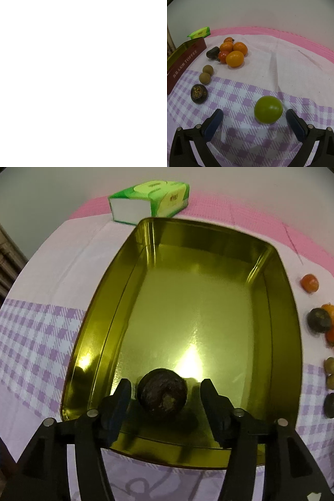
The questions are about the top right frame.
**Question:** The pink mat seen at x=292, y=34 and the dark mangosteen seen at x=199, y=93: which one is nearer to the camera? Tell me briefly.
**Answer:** the dark mangosteen

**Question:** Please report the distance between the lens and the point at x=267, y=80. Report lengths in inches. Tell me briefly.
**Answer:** The depth is 5.8 in.

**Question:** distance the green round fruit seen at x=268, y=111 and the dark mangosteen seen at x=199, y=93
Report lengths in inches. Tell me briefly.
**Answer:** 4.5 in

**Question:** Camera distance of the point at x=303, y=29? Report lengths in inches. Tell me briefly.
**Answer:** 11.0 in or so.

